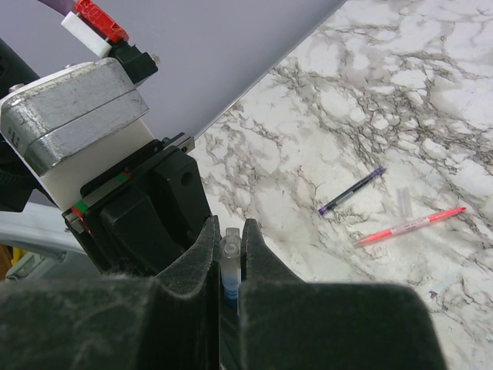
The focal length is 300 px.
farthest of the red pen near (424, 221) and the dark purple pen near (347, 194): The dark purple pen
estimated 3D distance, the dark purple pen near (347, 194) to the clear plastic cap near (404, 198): 3.0 in
